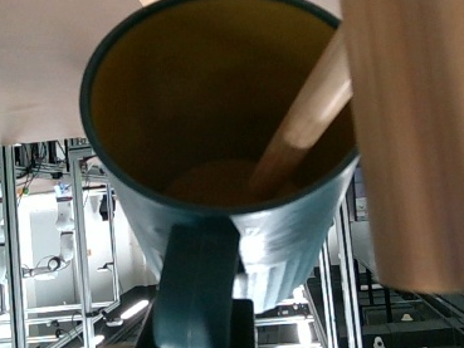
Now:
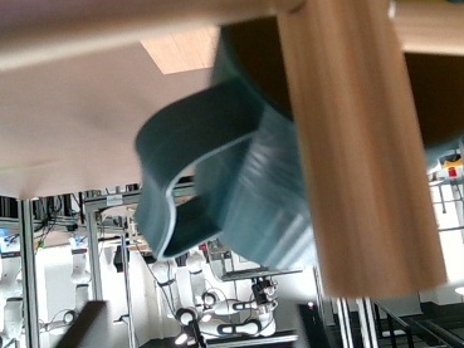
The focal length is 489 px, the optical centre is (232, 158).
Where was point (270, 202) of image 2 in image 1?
moved
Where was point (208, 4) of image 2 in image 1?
moved
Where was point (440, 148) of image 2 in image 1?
moved
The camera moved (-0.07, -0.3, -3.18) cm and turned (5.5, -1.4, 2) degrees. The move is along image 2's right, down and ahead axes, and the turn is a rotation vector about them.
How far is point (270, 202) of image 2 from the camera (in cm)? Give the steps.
In image 1: it moved, so can't triangulate
Depth by eye: about 13.3 cm
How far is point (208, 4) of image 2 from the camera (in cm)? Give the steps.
In image 1: it moved, so can't triangulate
Depth by eye: about 8.3 cm
